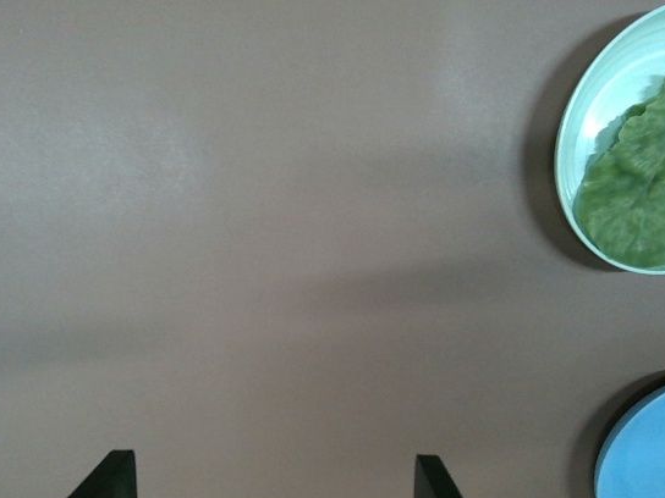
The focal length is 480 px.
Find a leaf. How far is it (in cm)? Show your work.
Location: (635, 200)
Edge pixels: (633, 106), (633, 265)
Apparent size = 265 - 106 = 159 px
Real size ≈ 12.4 cm
Distance from the camera = focal length · real size / apparent size = 480 · 12.4 / 159 = 37.4 cm
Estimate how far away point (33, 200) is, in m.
0.357
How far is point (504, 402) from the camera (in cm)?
42.7
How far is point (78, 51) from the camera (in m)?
0.333
